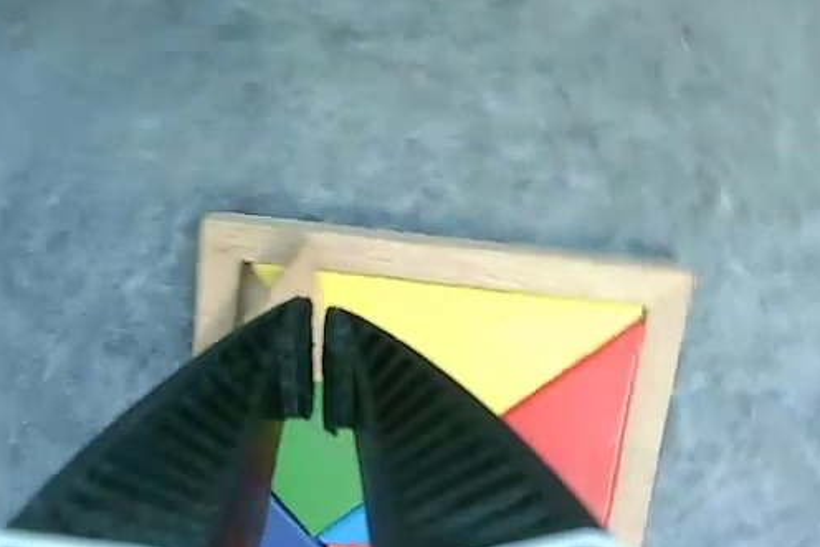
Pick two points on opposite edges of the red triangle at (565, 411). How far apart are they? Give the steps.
Real size ≈ 2.6 cm
Edge pixels: (520, 403), (624, 423)
Apparent size = √((624 - 520)² + (423 - 403)²) = 106 px
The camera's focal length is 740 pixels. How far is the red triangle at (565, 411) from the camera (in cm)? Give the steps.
Depth = focal length × real size / apparent size = 740 × 2.6 / 106 = 18.2 cm
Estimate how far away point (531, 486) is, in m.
0.086
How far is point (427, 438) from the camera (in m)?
0.095
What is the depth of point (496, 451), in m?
0.092
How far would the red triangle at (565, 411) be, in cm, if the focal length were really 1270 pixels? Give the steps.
Depth = focal length × real size / apparent size = 1270 × 2.6 / 106 = 31.2 cm
